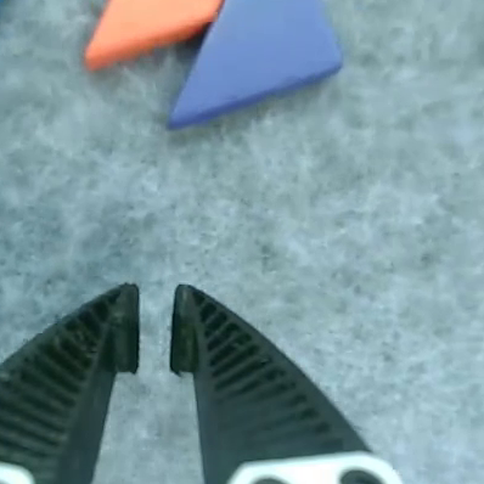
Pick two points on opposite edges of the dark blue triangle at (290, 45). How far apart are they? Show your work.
Physical span ≈ 3.2 cm
Edges: (221, 12), (338, 69)
Apparent span = √((338 - 221)² + (69 - 12)²) = 130 px
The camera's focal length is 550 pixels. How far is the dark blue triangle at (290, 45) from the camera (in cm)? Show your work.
Depth = focal length · physical span / apparent span = 550 · 3.2 / 130 = 13.5 cm
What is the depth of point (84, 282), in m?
0.140
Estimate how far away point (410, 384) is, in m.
0.140
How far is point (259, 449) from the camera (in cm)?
8.0
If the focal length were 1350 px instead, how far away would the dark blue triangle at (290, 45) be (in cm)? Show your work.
Depth = focal length · physical span / apparent span = 1350 · 3.2 / 130 = 33.2 cm
